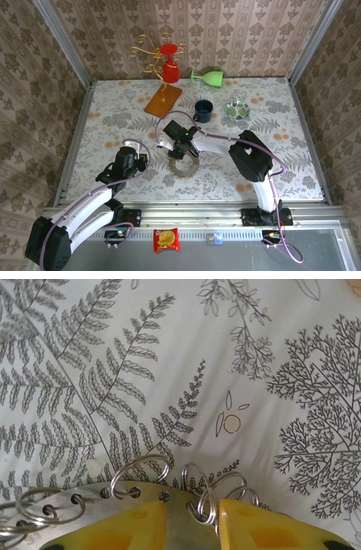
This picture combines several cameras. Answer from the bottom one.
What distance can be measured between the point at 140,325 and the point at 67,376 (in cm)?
3.5

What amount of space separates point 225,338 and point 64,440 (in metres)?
0.08

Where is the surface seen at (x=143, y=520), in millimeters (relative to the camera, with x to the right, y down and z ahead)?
(-10, 29, 77)

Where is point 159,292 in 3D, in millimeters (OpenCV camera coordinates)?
(-8, -48, 107)

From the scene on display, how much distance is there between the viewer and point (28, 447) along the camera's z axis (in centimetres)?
10.8

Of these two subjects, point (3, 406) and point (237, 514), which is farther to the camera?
point (3, 406)

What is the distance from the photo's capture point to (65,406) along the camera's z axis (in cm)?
10.8

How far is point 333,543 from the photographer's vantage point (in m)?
0.06

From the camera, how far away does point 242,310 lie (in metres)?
0.11

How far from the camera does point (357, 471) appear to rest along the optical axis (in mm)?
116

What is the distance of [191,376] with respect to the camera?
0.360 feet

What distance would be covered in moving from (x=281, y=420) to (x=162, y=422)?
0.05m

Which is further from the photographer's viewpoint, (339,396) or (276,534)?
(339,396)

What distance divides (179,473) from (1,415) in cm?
7.3

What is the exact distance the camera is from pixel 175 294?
0.11 meters

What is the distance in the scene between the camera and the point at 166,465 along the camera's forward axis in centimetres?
11.1

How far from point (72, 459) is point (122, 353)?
46 millimetres

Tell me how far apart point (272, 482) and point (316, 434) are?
1.09 inches

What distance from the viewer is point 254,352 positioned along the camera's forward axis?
0.363 ft

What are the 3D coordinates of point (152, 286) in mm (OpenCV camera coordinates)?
(-11, -51, 107)

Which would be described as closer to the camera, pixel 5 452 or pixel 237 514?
pixel 237 514
